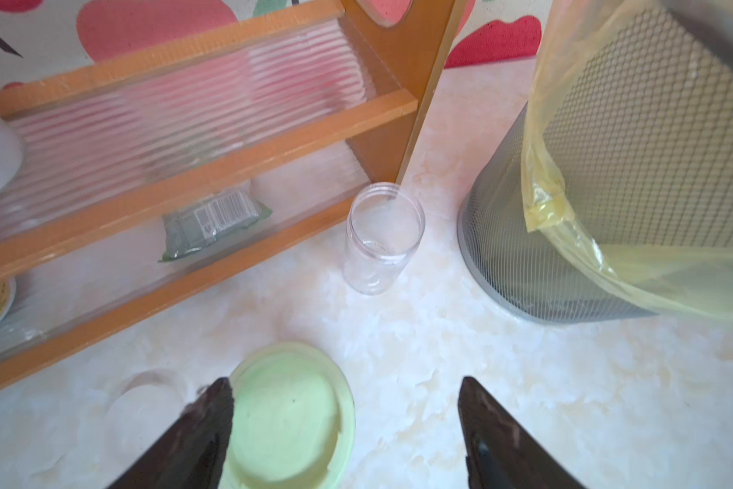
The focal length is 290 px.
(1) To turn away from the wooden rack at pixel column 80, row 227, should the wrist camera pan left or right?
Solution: right
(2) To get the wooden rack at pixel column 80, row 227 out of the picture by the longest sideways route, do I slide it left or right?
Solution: right
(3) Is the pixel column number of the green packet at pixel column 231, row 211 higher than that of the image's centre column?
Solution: no
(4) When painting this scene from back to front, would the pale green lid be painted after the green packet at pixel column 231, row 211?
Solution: yes
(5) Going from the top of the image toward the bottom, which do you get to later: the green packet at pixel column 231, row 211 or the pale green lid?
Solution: the pale green lid
